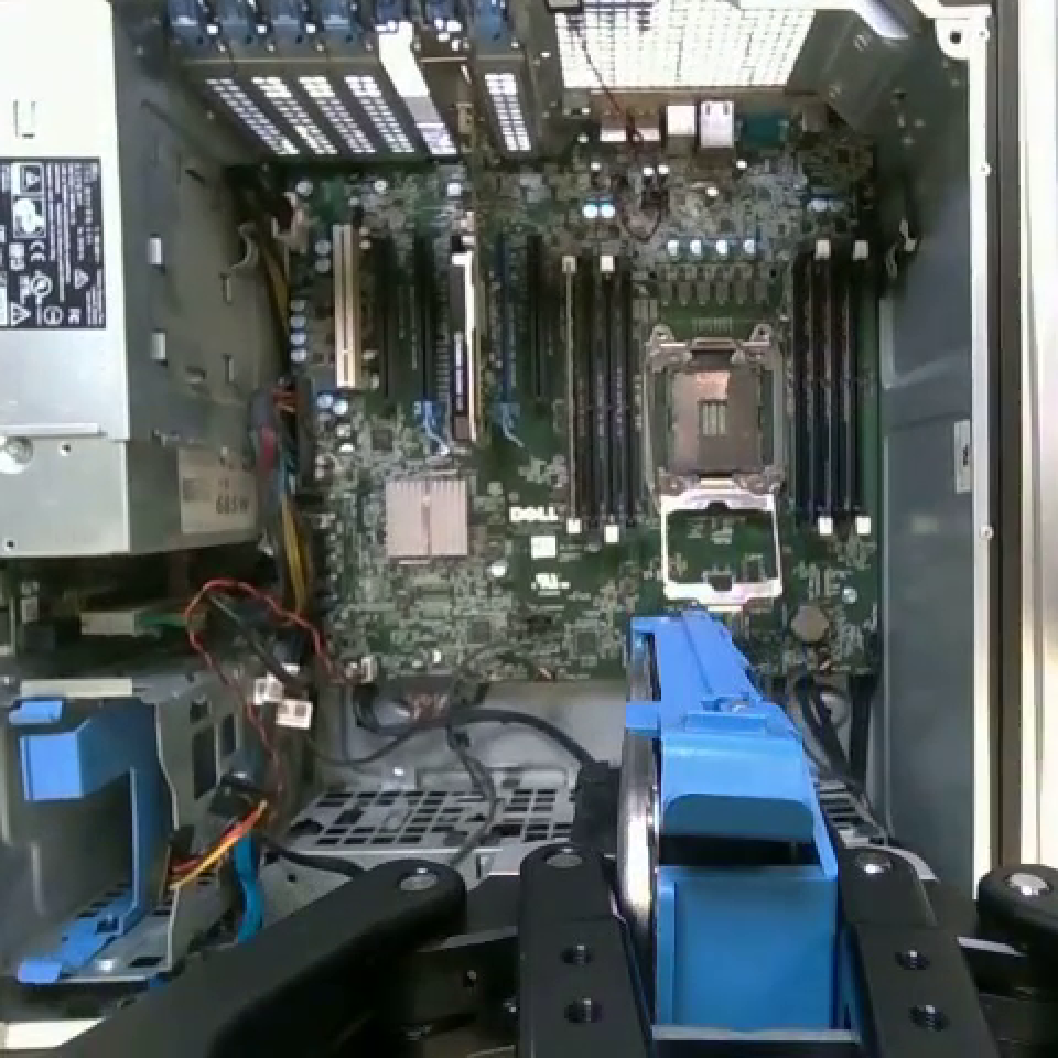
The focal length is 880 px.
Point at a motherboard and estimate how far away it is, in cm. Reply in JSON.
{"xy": [585, 369], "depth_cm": 48.6}
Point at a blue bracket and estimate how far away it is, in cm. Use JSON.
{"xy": [746, 926], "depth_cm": 10.1}
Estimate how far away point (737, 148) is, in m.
0.478
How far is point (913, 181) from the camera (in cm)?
43.1
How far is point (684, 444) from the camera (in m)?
0.489
